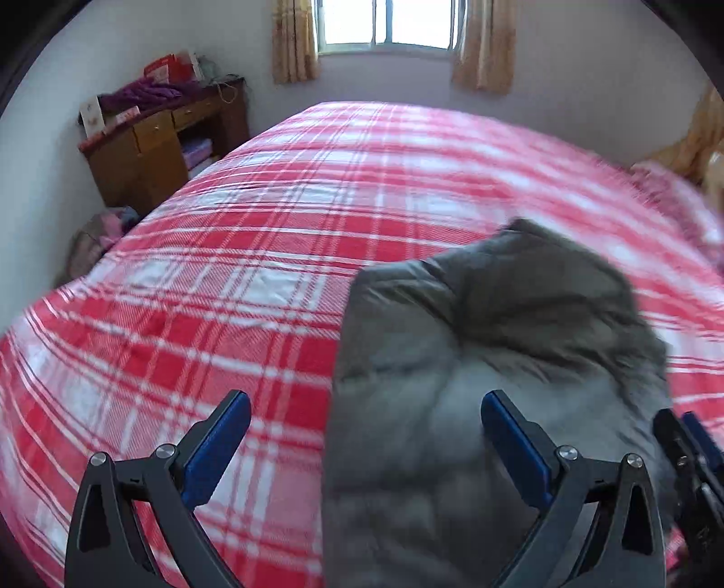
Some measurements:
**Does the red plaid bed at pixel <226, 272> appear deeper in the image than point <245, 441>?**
yes

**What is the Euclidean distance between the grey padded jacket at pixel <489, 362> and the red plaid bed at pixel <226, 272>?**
0.239 m

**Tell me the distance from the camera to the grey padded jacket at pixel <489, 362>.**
0.138 m

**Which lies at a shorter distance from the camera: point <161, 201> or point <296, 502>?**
point <296, 502>

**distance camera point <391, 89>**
1.395 m

